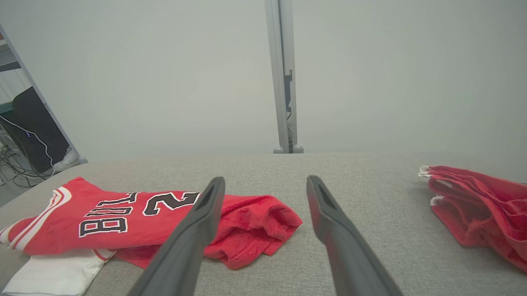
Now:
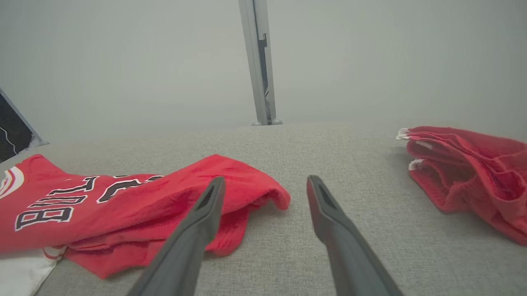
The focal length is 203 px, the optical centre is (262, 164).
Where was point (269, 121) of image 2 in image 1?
[290, 147]
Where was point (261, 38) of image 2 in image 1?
[287, 73]
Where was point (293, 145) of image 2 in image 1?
[320, 175]
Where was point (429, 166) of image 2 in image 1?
[449, 203]
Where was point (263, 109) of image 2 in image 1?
[285, 135]
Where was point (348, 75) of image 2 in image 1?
[368, 106]
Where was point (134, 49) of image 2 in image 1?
[172, 81]
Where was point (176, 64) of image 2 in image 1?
[208, 94]
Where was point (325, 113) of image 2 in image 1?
[345, 140]
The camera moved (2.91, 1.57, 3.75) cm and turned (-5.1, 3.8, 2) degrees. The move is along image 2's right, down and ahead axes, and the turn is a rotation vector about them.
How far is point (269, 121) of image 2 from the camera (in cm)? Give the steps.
Match in image 1: (290, 147)
Lens distortion: small
Corrected for the turn = (290, 147) rotated by (5.1, -3.8, -2) degrees = (276, 128)
Disparity in x = 276 - 269 = 7 px, too small to triangulate
Depth by eye ≈ 74.1 cm
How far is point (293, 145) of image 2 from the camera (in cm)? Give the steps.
Match in image 1: (320, 175)
Lens distortion: small
Corrected for the turn = (320, 175) rotated by (5.1, -3.8, -2) degrees = (306, 155)
Disparity in x = 306 - 293 = 13 px
Pixels from centre = 306 - 262 = 44 px
Depth = (focal length · move right - pixels from centre · move ahead) / disparity = (203 · 2.91 - 44 · 3.75) / 13 = (590.73 - 165) / 13 = 425.73 / 13 = 32.7 cm
